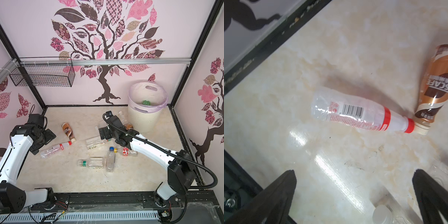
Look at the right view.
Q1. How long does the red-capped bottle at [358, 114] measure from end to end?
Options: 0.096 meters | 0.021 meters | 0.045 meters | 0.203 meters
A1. 0.203 meters

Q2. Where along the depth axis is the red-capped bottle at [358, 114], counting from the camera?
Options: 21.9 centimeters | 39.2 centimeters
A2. 21.9 centimeters

